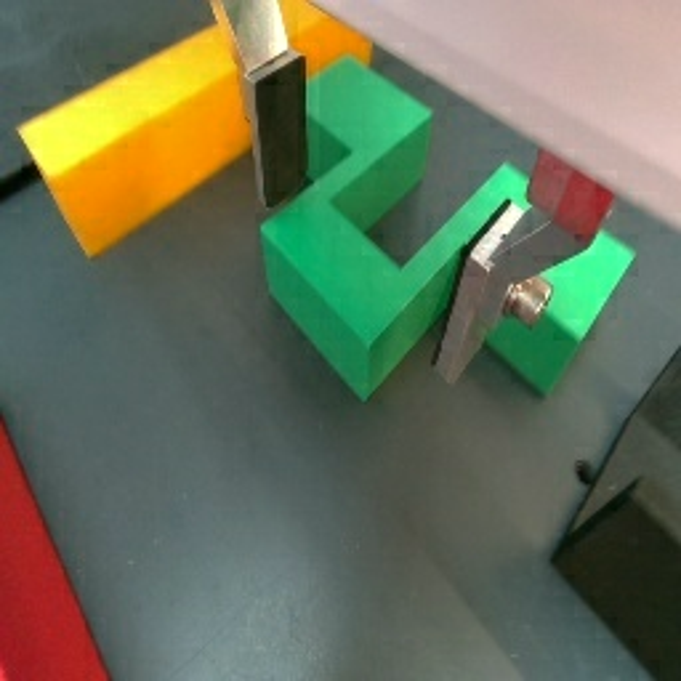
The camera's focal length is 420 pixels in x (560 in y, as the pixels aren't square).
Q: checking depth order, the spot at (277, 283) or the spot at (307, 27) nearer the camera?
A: The spot at (277, 283) is the nearer one.
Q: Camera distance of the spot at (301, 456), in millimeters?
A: Roughly 157 mm.
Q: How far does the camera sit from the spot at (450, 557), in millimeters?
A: It's roughly 140 mm from the lens.
